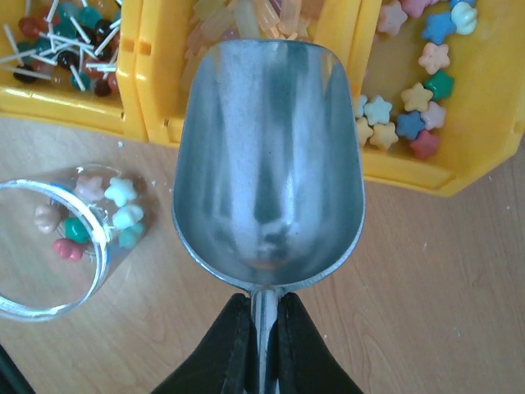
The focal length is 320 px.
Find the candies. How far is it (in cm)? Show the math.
Position in the image: (417, 97)
Opposite edges: (400, 96), (431, 98)
Size in pixels = √((431 − 400)² + (98 − 96)²) = 31 px
True size ≈ 2.4 cm
Distance = focal length × true size / size in pixels = 320 × 2.4 / 31 = 24.8 cm
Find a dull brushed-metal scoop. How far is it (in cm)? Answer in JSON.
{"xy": [267, 164], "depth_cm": 10.8}
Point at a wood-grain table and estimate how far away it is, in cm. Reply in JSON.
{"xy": [426, 287], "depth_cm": 31.1}
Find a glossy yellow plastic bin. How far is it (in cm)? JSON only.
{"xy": [484, 156], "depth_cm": 22.3}
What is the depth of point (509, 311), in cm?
32.3
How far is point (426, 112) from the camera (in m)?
0.257
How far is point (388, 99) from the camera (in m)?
0.266
